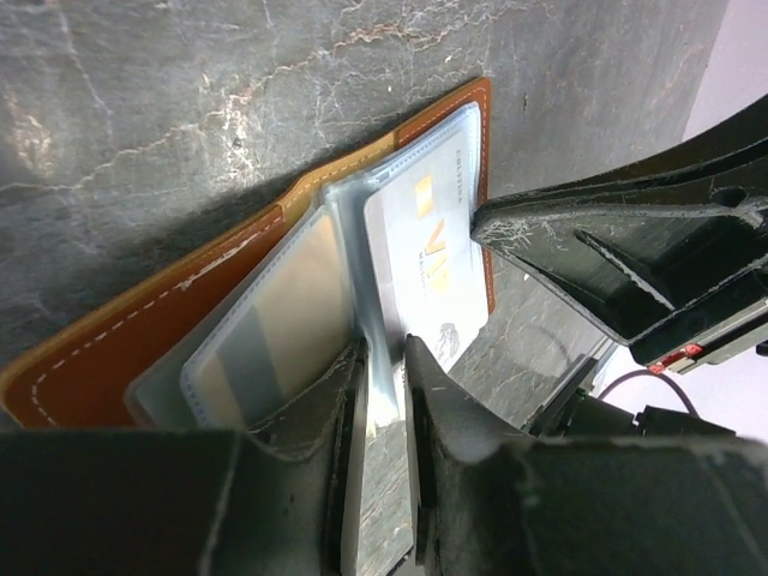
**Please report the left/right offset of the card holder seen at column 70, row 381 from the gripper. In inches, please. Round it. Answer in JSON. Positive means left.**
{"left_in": 2}

